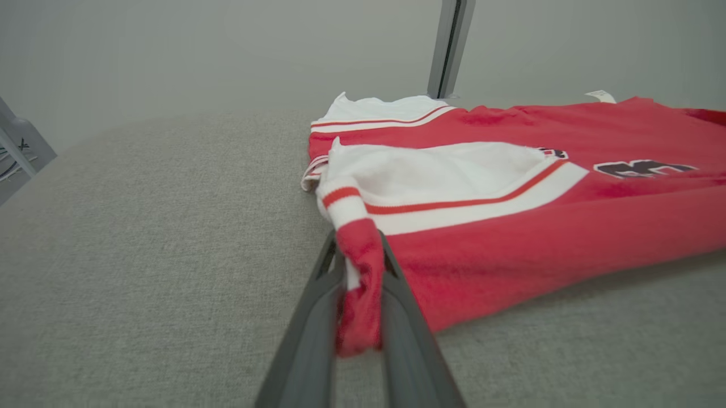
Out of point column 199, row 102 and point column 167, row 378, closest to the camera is point column 167, row 378.
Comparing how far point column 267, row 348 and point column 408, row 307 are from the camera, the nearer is point column 408, row 307.
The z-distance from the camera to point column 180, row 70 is 0.566m.
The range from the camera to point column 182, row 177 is 0.226m.
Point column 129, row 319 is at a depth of 0.141m.
